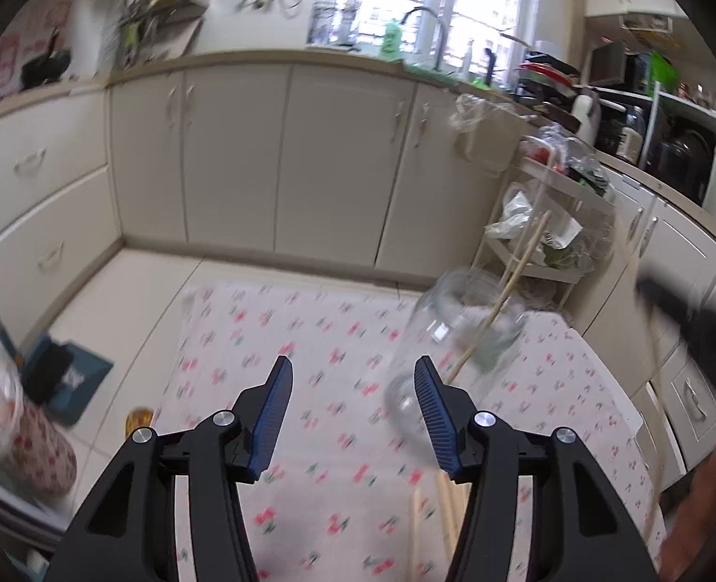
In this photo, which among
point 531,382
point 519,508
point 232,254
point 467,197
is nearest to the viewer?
point 519,508

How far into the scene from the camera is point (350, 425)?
215 millimetres

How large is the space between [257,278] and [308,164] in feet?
1.494

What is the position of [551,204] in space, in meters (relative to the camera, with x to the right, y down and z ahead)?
(0.571, -0.254, 0.689)

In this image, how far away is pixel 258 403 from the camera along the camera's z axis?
0.083 m

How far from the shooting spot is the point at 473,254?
1026 millimetres

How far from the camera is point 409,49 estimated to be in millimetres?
1071

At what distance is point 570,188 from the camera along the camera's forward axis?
0.609 m

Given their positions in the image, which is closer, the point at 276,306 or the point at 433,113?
the point at 276,306

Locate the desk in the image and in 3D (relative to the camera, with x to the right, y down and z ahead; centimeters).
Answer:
(335, 369), at (-2.0, 7.2, 25.7)

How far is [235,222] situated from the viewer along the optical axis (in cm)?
97.5

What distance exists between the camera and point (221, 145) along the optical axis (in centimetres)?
79.4

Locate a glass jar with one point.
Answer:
(452, 346)

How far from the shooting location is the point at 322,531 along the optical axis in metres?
0.142

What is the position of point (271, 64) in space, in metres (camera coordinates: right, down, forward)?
(-0.257, -0.682, 0.644)

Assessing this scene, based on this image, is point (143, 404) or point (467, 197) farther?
point (467, 197)

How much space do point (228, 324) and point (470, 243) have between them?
933 millimetres

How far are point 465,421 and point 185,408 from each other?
0.212m

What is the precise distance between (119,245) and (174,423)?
4.200 ft
